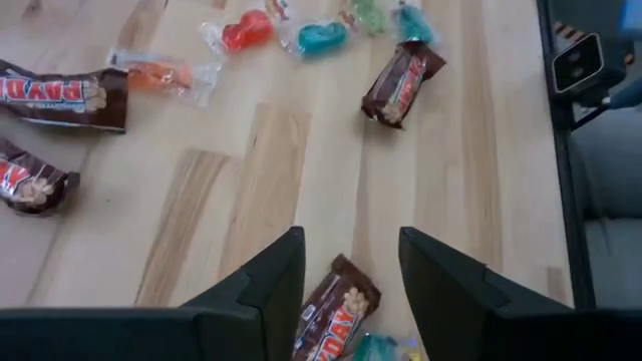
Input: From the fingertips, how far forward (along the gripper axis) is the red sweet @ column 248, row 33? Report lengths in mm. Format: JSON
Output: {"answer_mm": 192}
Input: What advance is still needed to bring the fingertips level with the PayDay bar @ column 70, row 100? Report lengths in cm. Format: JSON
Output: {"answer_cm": 10.6}
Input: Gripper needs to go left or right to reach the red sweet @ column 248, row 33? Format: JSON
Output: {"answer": "left"}
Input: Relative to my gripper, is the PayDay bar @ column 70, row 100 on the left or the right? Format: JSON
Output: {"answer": "left"}
